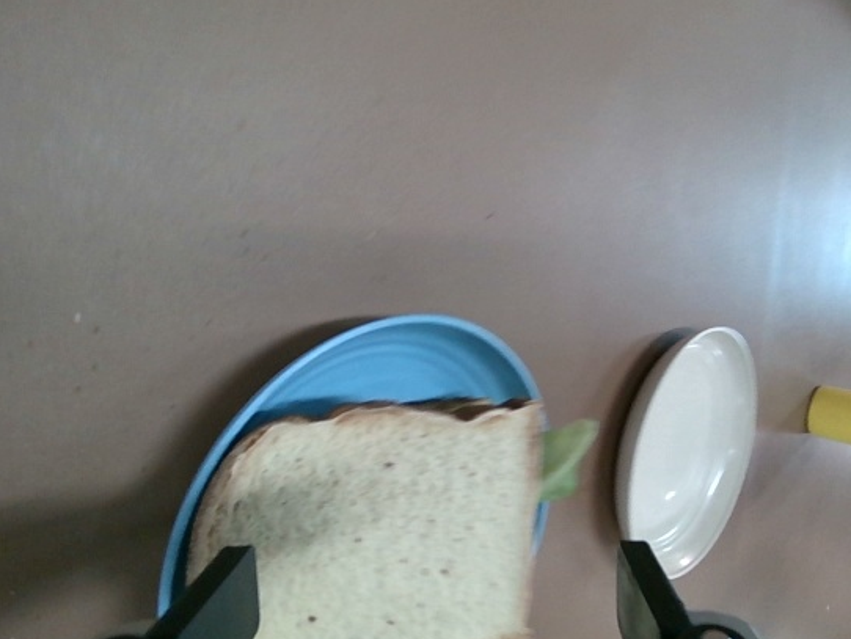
- Approach-axis distance from fingertips to the top slice near 380,542, please.
- 6.1 centimeters.
- Approach-axis distance from fingertips to the blue plate near 380,355, please.
- 10.7 centimeters.
- If the jaws kept going straight ahead, would they pass within 2.2 centimeters of the blue plate near 380,355? Yes or no?
- No.
